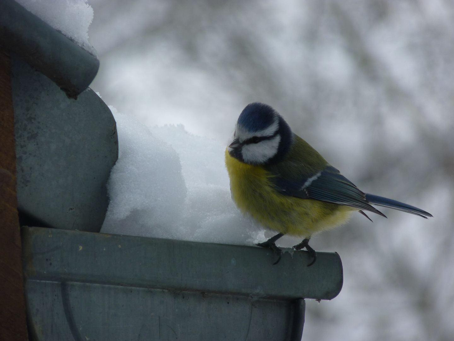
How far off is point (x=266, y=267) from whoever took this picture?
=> 25 centimetres or so.
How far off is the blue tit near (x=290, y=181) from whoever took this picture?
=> 32 centimetres or so.
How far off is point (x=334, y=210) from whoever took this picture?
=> 33 centimetres or so.
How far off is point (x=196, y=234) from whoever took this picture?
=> 26 centimetres or so.
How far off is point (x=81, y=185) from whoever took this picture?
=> 24 centimetres or so.
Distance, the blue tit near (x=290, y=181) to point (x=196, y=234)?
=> That's roughly 8 centimetres.
